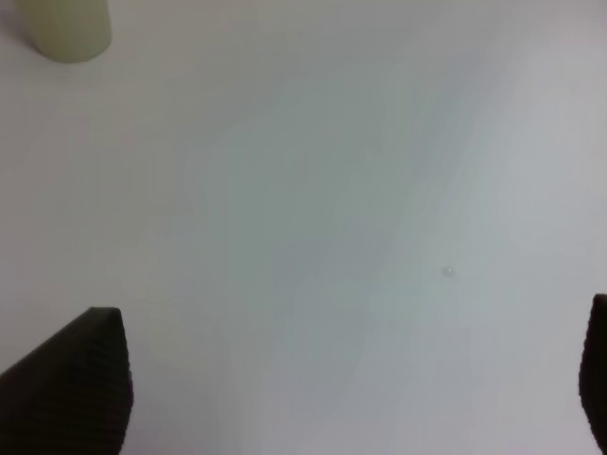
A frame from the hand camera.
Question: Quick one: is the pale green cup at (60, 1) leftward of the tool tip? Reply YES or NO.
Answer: YES

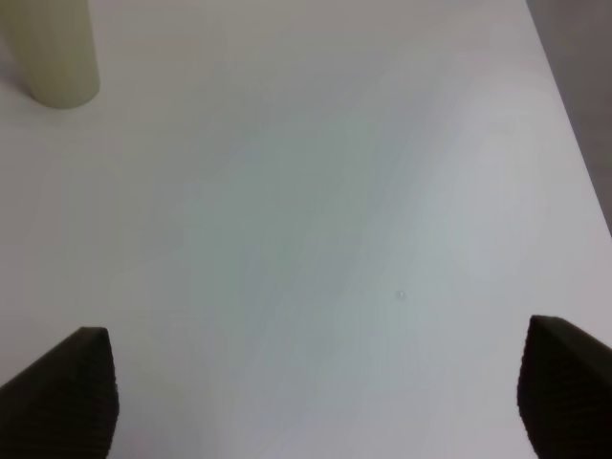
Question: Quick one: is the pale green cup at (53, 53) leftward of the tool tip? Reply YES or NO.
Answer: YES

